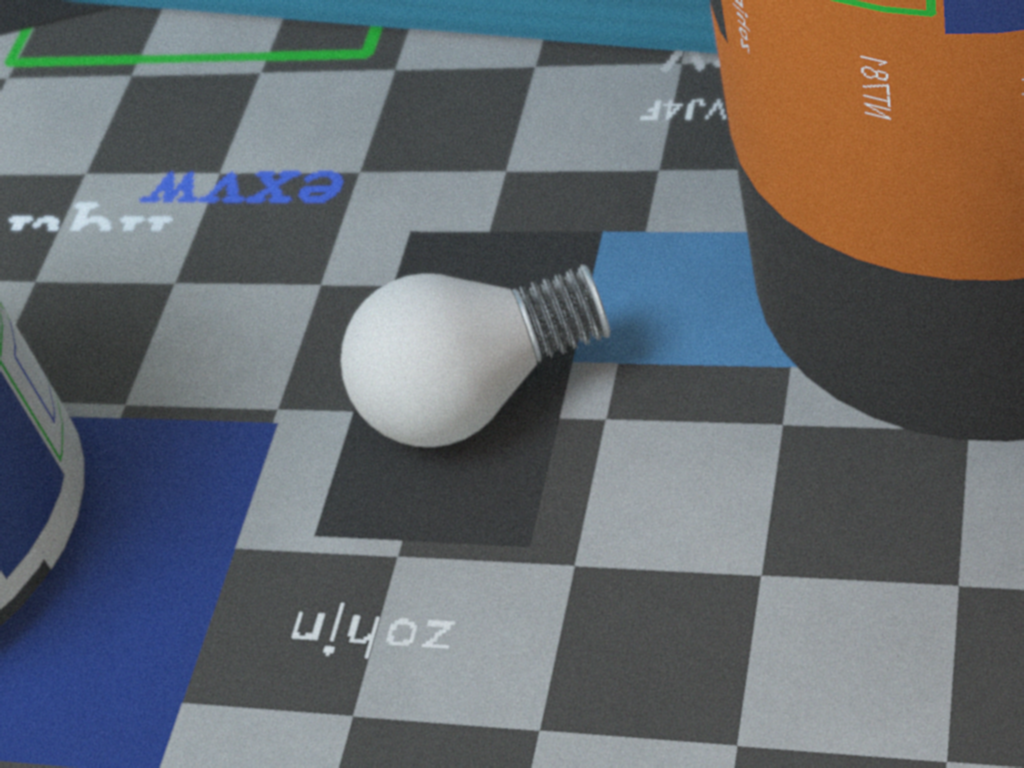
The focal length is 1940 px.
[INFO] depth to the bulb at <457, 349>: 328 millimeters
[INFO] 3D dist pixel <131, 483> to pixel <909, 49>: 168 millimeters
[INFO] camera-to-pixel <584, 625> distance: 318 millimeters
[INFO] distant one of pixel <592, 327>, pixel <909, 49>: pixel <592, 327>
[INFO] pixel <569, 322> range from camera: 339 millimeters
